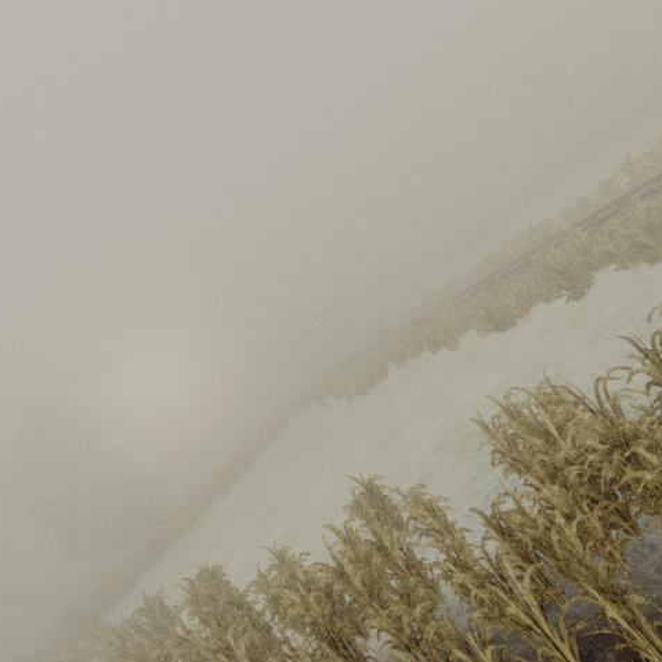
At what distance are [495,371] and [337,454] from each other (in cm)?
890

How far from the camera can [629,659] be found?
429 cm

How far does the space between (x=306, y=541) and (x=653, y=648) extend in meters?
11.4

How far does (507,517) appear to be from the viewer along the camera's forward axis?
217 inches

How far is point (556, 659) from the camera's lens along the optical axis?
14.2ft

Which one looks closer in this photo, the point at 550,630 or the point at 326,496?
the point at 550,630

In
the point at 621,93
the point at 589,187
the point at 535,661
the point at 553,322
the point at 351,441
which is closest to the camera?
the point at 535,661

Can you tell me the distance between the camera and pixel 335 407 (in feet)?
111

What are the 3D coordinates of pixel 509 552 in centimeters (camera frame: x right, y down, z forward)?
(194, 245, 478)

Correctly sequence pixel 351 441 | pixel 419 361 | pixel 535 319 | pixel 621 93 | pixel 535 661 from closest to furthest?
1. pixel 535 661
2. pixel 535 319
3. pixel 351 441
4. pixel 419 361
5. pixel 621 93

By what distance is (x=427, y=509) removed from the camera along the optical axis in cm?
724

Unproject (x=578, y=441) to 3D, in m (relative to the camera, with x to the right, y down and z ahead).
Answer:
(2.92, 1.36, 5.39)

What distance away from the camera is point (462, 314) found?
68.4ft

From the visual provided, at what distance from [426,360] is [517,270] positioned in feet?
21.6

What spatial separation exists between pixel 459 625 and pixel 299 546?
8.71 meters

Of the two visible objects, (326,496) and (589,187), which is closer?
(326,496)

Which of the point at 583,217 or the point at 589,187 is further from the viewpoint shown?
the point at 589,187
